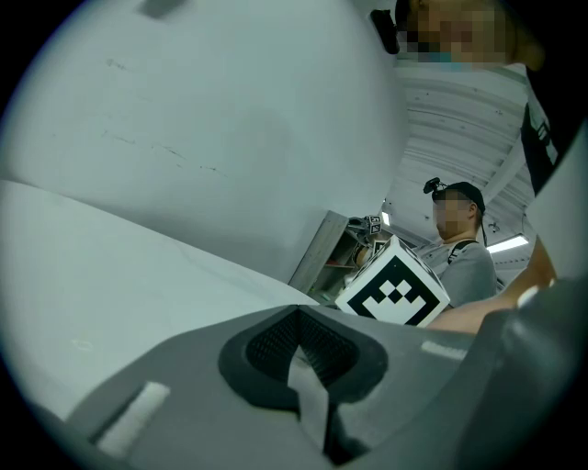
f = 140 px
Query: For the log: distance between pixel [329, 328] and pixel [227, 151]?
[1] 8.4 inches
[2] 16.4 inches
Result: [2] 16.4 inches
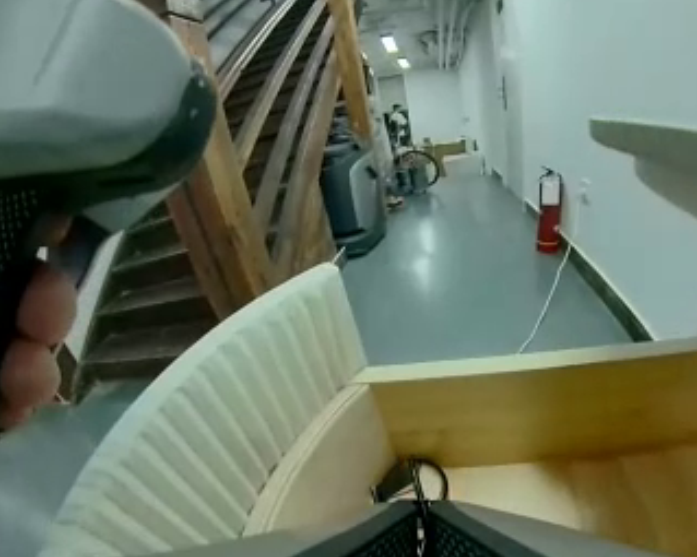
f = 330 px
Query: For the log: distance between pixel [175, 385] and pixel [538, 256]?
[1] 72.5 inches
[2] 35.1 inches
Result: [1] 72.5 inches
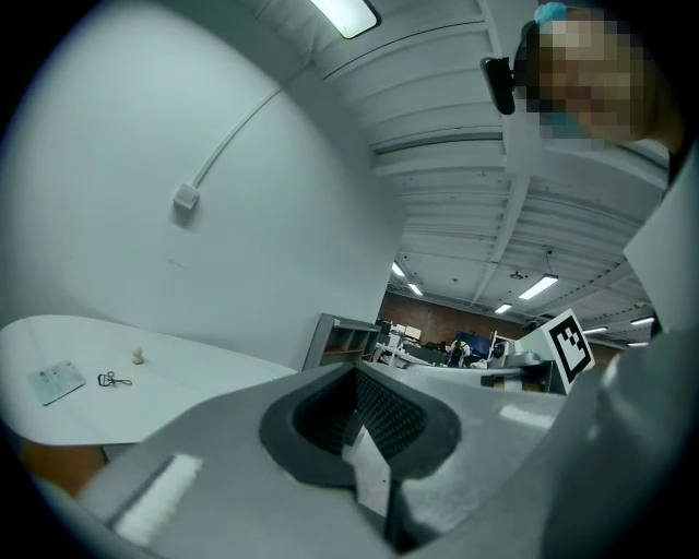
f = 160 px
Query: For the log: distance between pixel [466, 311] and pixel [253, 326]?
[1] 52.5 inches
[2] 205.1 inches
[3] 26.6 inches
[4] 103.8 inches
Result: [2] 205.1 inches
